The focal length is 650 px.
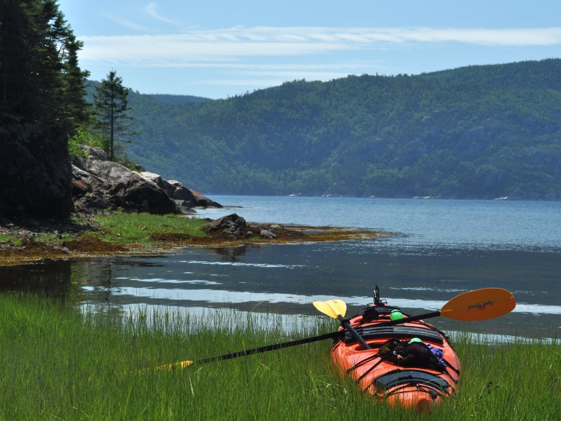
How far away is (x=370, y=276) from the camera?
2529cm

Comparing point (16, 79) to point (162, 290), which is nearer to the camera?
point (162, 290)

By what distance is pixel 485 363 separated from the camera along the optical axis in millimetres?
9017

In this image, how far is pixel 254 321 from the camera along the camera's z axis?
1239 centimetres

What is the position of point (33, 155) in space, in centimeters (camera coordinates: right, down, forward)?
(-1224, -271, 3244)

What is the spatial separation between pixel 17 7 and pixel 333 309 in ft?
101

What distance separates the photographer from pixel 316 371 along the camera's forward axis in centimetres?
838

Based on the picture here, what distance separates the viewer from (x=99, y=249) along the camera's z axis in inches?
1130

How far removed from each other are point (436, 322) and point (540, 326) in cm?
246

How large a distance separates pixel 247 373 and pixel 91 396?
5.75 feet

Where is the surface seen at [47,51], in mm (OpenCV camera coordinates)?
(-12749, -8673, 35848)

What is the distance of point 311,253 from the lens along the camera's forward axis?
34211 mm

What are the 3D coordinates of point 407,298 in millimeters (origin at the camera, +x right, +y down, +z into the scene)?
(3802, 2625, 19605)

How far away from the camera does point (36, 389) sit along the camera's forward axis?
6.59m

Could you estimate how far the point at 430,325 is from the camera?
9.16 metres

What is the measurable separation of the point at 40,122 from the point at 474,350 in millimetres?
29195

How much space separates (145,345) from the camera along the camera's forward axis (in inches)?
367

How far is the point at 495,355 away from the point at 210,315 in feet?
22.0

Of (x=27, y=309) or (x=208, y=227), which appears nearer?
(x=27, y=309)

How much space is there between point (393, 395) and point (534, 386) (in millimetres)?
2089

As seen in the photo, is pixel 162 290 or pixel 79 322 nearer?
pixel 79 322

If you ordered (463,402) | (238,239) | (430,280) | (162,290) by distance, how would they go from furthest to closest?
1. (238,239)
2. (430,280)
3. (162,290)
4. (463,402)

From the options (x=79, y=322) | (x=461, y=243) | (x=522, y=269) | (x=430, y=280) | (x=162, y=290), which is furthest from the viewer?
(x=461, y=243)
